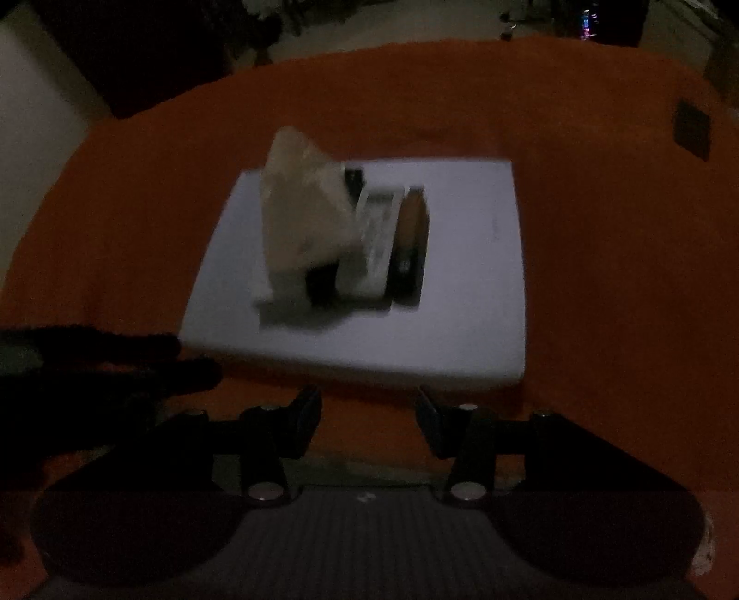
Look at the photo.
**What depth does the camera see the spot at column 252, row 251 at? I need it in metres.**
0.365 metres

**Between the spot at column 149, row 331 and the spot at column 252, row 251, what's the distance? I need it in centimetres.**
20.7 centimetres

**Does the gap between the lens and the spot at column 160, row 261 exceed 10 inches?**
yes

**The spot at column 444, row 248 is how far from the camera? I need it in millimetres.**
313 millimetres

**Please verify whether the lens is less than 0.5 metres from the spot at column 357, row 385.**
yes

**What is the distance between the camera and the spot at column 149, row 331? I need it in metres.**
0.407 metres

